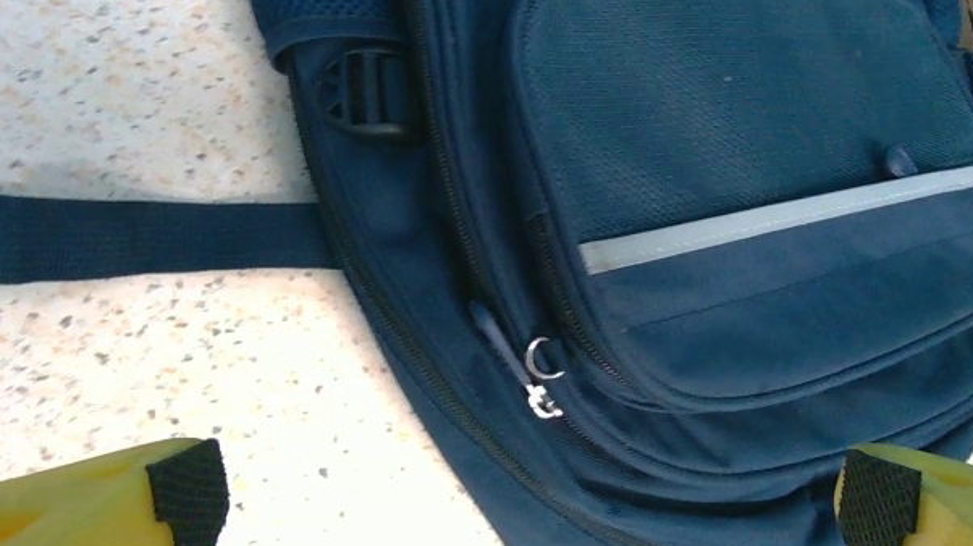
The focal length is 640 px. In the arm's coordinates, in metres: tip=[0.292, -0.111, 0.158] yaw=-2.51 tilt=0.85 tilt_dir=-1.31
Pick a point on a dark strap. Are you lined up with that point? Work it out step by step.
Dark strap: at (52, 239)
Going straight down, the gripper lands at: (364, 462)
Gap right in the picture ≈ -0.104 m
Gap up in the picture ≈ 0.066 m
Picture right, in the arm's axes = (cos(yaw), sin(yaw)) = (cos(-2.51), sin(-2.51)) = (-0.807, -0.590)
Picture up, in the arm's axes = (-sin(yaw), cos(yaw)) = (0.590, -0.807)
Move = gap right * picture right + gap up * picture up = -0.104 * (-0.807, -0.590) + 0.066 * (0.590, -0.807) = (0.123, 0.008) m
New position = tip + move = (0.292, -0.111) + (0.123, 0.008) = (0.415, -0.103) m
Length of the move = sqrt(0.123^2 + 0.008^2) = 0.123 m
Lined up (within 0.02 m)? 0.123 >= 0.02, so no
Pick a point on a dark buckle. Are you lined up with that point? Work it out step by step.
Dark buckle: at (367, 97)
Going straight down, the gripper lands at: (364, 462)
Gap right in the picture ≈ -0.015 m
Gap up in the picture ≈ 0.118 m
Picture right, in the arm's axes = (cos(yaw), sin(yaw)) = (cos(-2.51), sin(-2.51)) = (-0.807, -0.590)
Picture up, in the arm's axes = (-sin(yaw), cos(yaw)) = (0.590, -0.807)
Move = gap right * picture right + gap up * picture up = -0.015 * (-0.807, -0.590) + 0.118 * (0.590, -0.807) = (0.082, -0.086) m
New position = tip + move = (0.292, -0.111) + (0.082, -0.086) = (0.374, -0.197) m
Length of the move = sqrt(0.082^2 + (-0.086)^2) = 0.119 m
Lined up (within 0.02 m)? 0.119 >= 0.02, so no
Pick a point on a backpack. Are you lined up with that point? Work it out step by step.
Backpack: at (666, 215)
Going straight down, the gripper lands at: (364, 462)
Gap right in the picture ≈ 0.082 m
Gap up in the picture ≈ 0.079 m
Picture right, in the arm's axes = (cos(yaw), sin(yaw)) = (cos(-2.51), sin(-2.51)) = (-0.807, -0.590)
Picture up, in the arm's axes = (-sin(yaw), cos(yaw)) = (0.590, -0.807)
Move = gap right * picture right + gap up * picture up = 0.082 * (-0.807, -0.590) + 0.079 * (0.590, -0.807) = (-0.020, -0.112) m
New position = tip + move = (0.292, -0.111) + (-0.020, -0.112) = (0.272, -0.223) m
Length of the move = sqrt((-0.020)^2 + (-0.112)^2) = 0.114 m
Lined up (within 0.02 m)? 0.114 >= 0.02, so no
